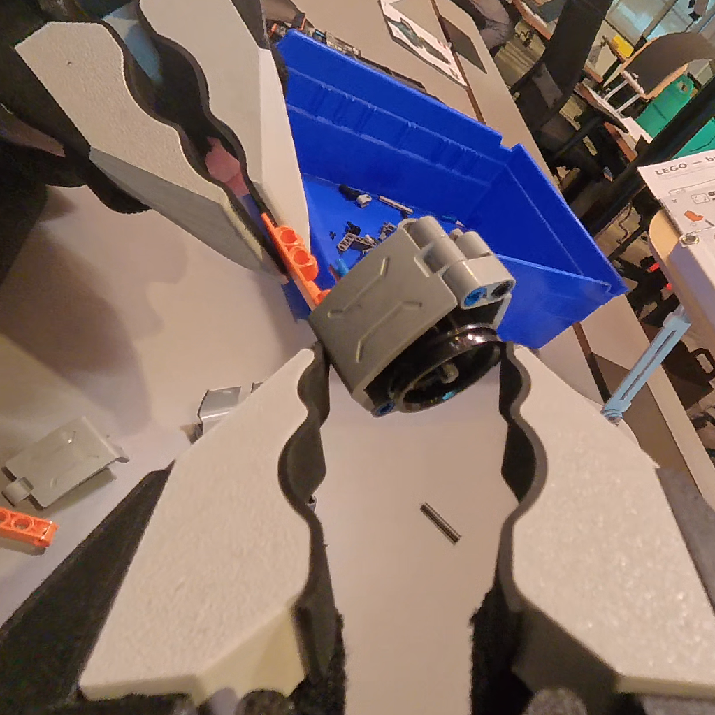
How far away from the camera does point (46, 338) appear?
295 millimetres

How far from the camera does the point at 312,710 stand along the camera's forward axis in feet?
0.735

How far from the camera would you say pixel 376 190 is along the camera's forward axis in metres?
0.574

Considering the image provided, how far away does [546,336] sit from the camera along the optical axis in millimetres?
535

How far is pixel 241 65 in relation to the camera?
17.7cm

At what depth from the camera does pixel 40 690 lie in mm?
62

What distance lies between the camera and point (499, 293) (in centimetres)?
12.8

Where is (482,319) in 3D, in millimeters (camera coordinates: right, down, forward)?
(30, -8, 130)

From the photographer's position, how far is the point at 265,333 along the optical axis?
37.5 cm

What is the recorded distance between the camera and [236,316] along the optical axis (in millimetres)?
372

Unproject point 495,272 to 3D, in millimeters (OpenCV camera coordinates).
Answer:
(32, -18, 125)

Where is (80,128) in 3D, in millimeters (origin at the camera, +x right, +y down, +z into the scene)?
(-77, -64, 178)
